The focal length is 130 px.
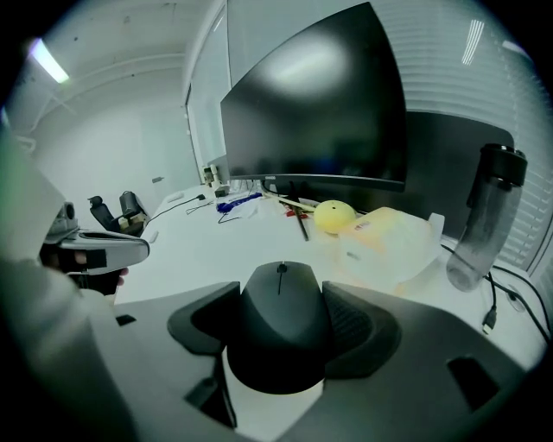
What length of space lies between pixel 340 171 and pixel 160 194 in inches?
111.86

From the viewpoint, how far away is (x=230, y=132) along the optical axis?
437 millimetres

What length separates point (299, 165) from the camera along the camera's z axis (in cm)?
27.2

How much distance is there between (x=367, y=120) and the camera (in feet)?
0.48

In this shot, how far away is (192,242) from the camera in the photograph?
300 millimetres

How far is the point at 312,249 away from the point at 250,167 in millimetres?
337

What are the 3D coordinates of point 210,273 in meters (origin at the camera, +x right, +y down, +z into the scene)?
(-0.119, 0.092, 0.201)

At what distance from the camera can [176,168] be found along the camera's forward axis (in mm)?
1976

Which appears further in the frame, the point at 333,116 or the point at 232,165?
the point at 232,165

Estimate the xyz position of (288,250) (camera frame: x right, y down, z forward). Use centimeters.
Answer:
(1.6, 5.7, 23.6)

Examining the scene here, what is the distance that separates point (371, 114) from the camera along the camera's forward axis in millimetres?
137

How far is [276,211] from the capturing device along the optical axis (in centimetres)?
39.8

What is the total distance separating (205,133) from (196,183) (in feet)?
4.54

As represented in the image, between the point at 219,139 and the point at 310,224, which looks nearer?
the point at 310,224

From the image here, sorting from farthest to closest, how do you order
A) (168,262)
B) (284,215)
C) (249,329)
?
(284,215)
(168,262)
(249,329)

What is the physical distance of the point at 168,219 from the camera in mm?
495

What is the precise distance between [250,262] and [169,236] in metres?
0.33
